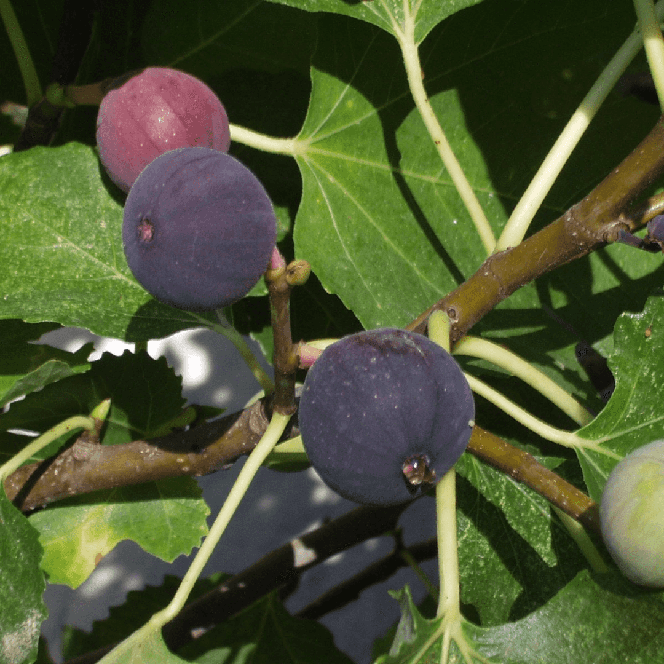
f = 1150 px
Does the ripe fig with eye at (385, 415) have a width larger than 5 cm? no
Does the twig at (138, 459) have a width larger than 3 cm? no
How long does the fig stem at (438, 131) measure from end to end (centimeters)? Around 6.9 cm long.
